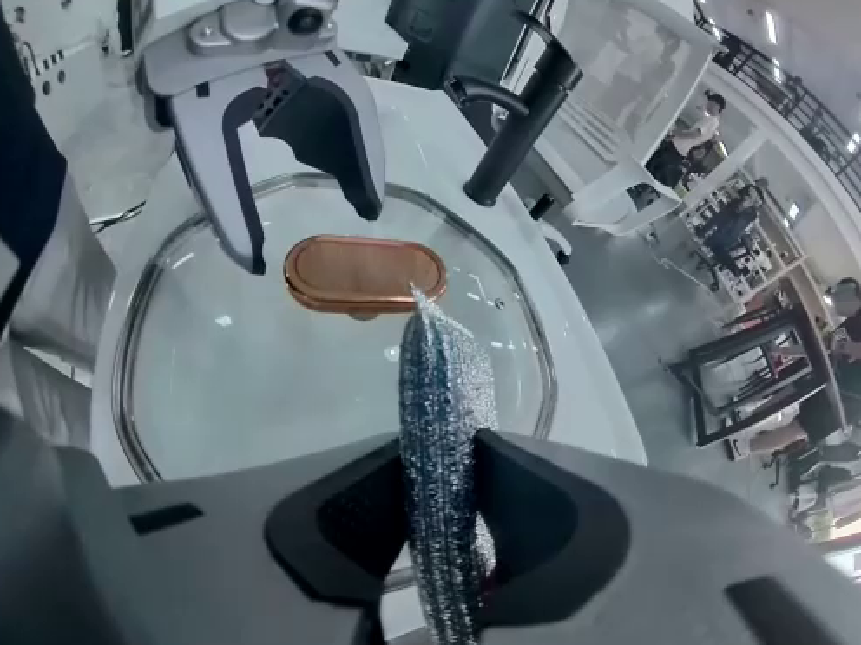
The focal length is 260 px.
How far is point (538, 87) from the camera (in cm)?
19.8
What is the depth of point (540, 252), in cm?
29.3
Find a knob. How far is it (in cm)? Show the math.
Location: (361, 274)
Opposite edges: (283, 270), (445, 286)
Apparent span = sqrt((445 - 283)**2 + (286 - 270)**2) = 163 px
Real span ~ 7.3 cm
Depth = focal length * real span / apparent span = 260 * 7.3 / 163 = 11.6 cm
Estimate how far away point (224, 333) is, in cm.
13.6
